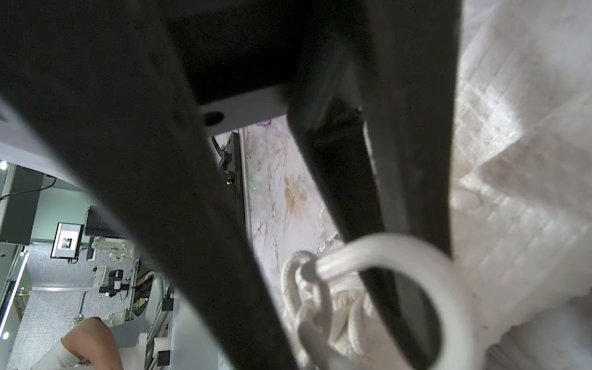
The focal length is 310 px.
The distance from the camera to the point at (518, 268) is three inches.
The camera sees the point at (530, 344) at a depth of four inches.
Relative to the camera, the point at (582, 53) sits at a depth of three inches.
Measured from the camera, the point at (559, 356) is four inches away.
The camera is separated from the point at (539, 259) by three inches.
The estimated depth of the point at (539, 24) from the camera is four inches.
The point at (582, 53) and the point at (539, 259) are two inches apart.
